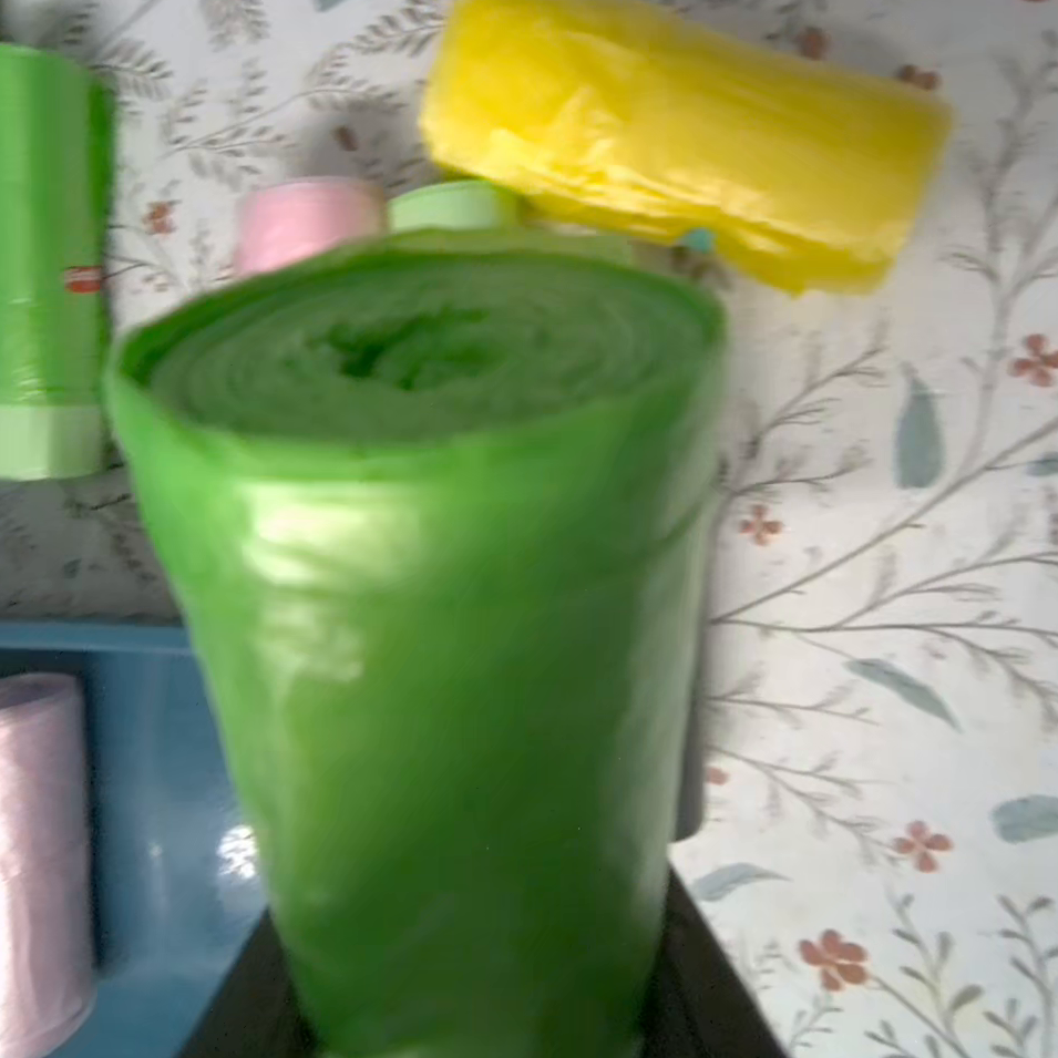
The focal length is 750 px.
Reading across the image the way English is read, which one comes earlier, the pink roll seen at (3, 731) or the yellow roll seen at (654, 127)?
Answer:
the pink roll
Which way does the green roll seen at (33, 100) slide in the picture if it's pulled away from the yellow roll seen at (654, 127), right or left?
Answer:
left
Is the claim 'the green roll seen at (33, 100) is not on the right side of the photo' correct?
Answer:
yes
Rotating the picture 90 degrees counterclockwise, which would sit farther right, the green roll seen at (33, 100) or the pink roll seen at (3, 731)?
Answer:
the pink roll
